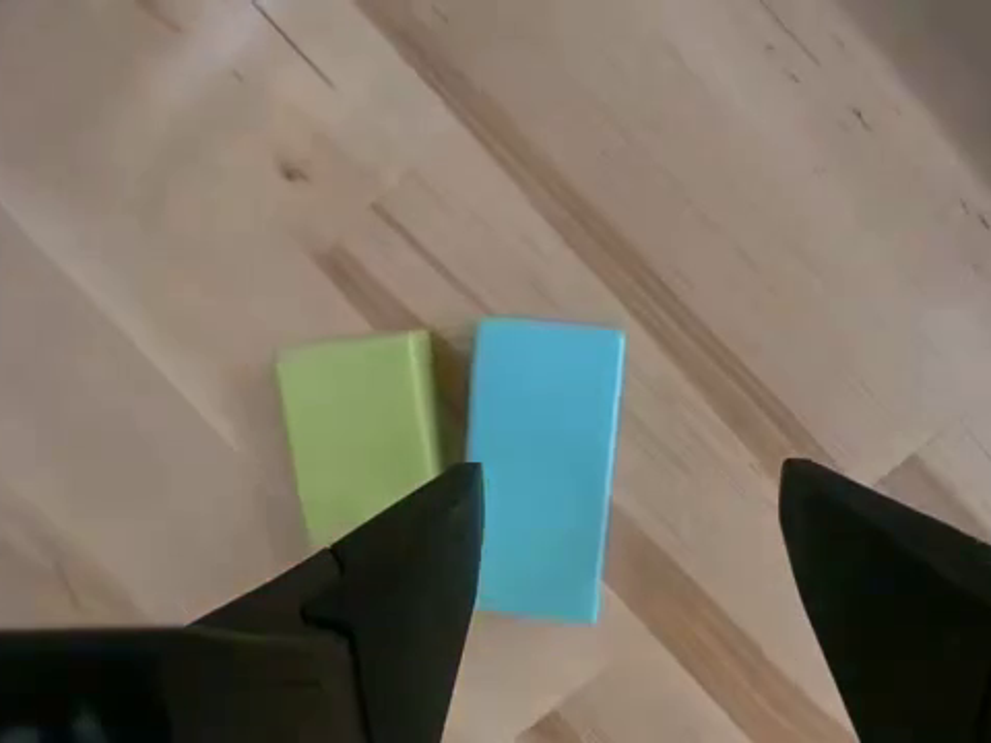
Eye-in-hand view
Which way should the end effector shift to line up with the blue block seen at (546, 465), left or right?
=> left
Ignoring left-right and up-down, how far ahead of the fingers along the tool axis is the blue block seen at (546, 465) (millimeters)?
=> 23 millimeters
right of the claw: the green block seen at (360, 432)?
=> no
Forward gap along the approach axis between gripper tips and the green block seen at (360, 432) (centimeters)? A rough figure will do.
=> 3 centimeters
